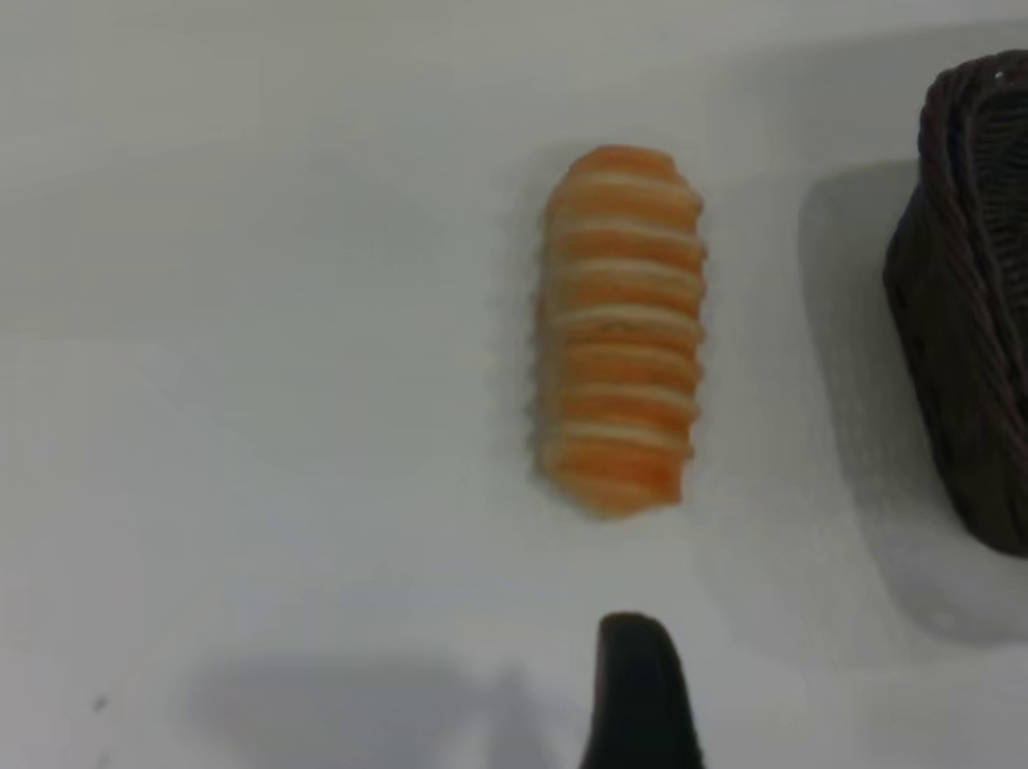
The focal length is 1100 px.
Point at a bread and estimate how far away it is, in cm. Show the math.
Location: (623, 327)
Edges: (608, 517), (628, 146)
Apparent span = sqrt((628 - 608)^2 + (517 - 146)^2) = 372 px
Actual span: about 15.1 cm
Distance = focal length * actual span / apparent span = 1100 * 15.1 / 372 = 44.7 cm
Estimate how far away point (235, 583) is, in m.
0.418
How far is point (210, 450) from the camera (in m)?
0.431
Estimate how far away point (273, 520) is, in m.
0.426
